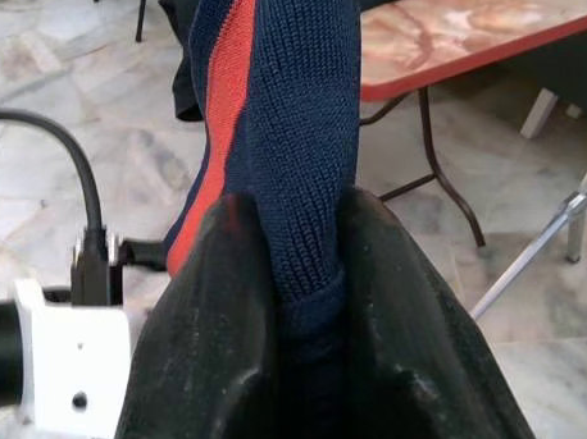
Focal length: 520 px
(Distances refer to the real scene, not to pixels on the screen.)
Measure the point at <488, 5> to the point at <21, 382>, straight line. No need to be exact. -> about 62 cm
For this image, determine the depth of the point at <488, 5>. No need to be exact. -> about 62 cm
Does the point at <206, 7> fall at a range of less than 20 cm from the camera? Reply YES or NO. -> YES
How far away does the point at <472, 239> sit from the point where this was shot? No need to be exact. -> about 130 cm
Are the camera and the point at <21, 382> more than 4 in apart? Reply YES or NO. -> YES
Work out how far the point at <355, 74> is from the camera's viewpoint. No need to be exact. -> about 9 cm
